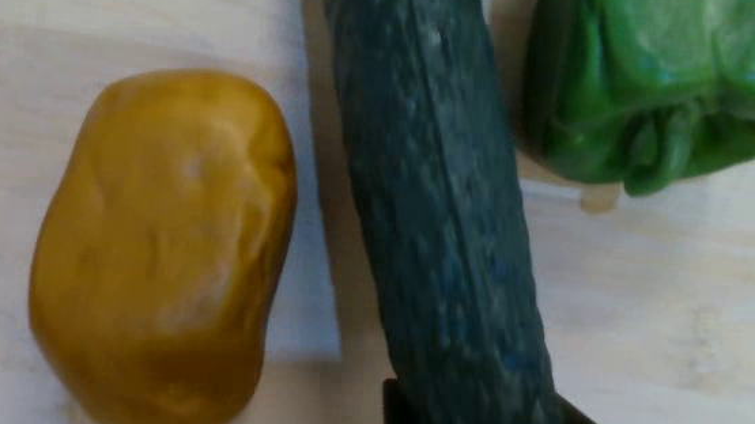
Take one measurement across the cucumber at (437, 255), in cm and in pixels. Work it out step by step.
Real size ~ 2.9 cm
Endpoints: (371, 267), (528, 240)
Size in pixels = sqrt((528 - 371)**2 + (267 - 240)**2) = 159 px
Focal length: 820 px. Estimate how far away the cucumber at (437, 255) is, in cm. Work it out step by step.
Depth = focal length * real size / size in pixels = 820 * 2.9 / 159 = 15.0 cm
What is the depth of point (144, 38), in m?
0.23
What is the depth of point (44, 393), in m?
0.22
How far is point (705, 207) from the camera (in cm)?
22.7
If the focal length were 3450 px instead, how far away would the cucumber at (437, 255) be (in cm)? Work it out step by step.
Depth = focal length * real size / size in pixels = 3450 * 2.9 / 159 = 62.9 cm
